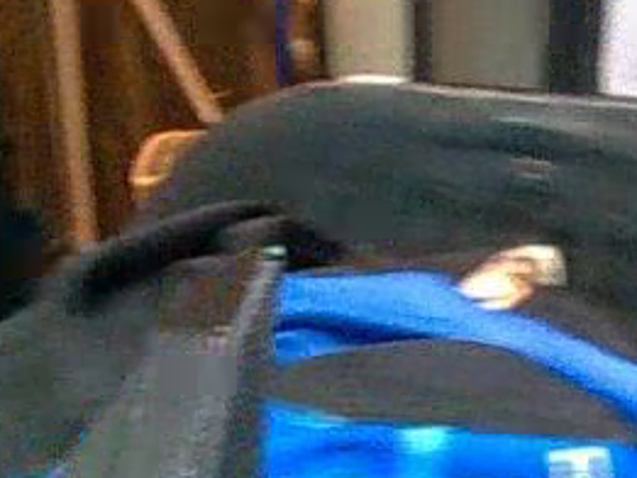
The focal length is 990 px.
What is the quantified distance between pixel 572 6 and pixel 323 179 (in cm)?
61.7

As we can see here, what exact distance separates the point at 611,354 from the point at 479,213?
0.21 m

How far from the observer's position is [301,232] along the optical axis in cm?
35.7

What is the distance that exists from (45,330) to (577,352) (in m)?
0.15

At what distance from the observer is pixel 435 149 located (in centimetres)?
47.9

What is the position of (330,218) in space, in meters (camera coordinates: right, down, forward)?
(0.006, -0.011, 0.489)

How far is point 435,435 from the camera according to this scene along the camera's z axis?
214 mm

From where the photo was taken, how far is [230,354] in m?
0.09

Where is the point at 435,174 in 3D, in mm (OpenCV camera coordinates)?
(56, -32, 477)

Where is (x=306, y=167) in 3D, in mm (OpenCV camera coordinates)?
(-6, -37, 496)

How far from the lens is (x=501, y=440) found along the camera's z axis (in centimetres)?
21.6

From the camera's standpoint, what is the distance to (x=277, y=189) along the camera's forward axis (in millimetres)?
497

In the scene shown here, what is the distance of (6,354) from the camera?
0.28 m

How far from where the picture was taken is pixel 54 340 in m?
0.29

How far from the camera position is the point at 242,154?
1.656 ft
